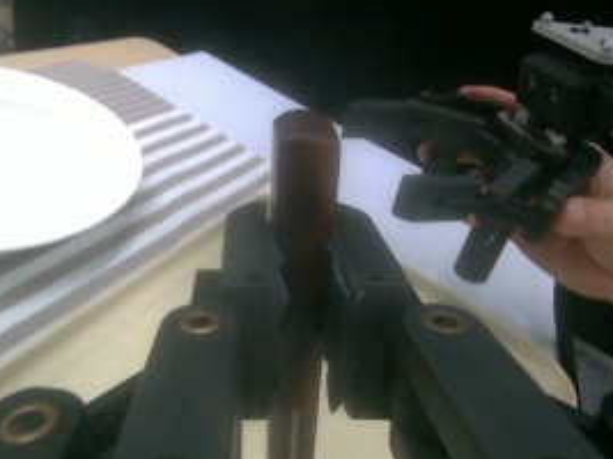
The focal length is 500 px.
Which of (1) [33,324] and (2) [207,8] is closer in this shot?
(1) [33,324]

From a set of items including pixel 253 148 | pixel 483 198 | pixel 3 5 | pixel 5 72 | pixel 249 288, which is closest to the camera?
pixel 249 288

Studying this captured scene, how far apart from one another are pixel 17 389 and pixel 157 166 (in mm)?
228

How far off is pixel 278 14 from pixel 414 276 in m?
0.61

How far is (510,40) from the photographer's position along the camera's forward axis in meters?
0.71

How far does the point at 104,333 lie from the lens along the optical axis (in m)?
0.26

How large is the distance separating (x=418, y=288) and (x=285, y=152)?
1.092 feet

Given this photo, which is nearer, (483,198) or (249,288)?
(249,288)

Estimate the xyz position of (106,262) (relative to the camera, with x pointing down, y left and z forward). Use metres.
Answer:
(0.022, 0.128, 0.307)

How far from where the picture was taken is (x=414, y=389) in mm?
70

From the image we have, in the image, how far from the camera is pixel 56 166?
1.143 ft

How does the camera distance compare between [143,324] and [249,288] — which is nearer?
[249,288]

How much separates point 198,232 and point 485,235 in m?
0.19

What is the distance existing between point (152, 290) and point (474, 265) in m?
0.21

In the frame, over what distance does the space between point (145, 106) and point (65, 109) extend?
0.378ft

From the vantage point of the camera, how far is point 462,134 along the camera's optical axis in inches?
12.20

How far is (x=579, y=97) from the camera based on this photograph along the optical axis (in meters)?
0.28

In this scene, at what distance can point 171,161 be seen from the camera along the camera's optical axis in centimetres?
42.1

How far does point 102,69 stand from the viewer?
0.51 meters

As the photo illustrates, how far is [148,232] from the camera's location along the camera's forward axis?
343 millimetres

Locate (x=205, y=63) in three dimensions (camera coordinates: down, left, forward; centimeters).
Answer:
(-21.3, 13.0, 62.0)

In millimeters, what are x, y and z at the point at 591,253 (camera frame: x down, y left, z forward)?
(15, -176, 334)

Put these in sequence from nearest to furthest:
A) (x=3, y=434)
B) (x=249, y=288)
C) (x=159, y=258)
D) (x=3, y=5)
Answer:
(x=3, y=434) → (x=249, y=288) → (x=159, y=258) → (x=3, y=5)
